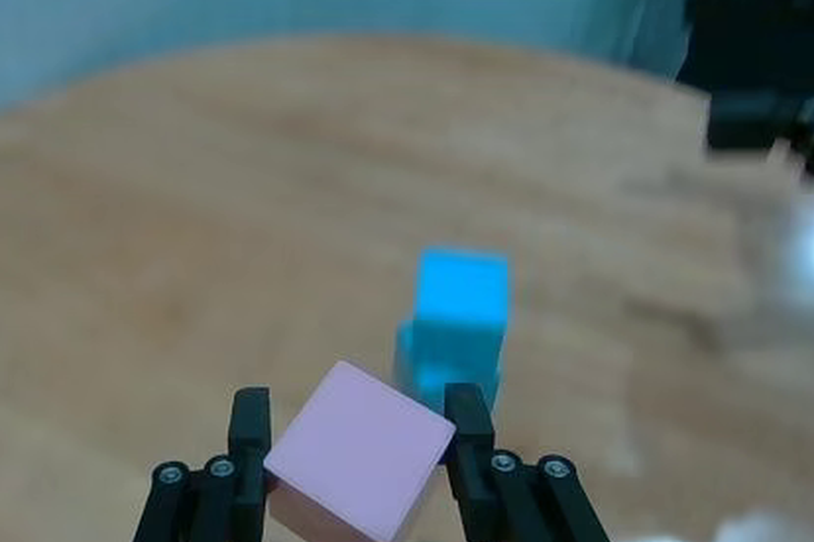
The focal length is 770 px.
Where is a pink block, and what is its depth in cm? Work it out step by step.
Location: (360, 450)
Edges: (308, 541), (396, 392)
Apparent size = sqrt((396 - 308)^2 + (541 - 392)^2) = 173 px
Real size: about 3.7 cm
Distance = focal length * real size / apparent size = 770 * 3.7 / 173 = 16.5 cm
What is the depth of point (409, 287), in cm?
34.1
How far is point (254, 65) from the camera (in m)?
0.487
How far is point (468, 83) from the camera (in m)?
0.466
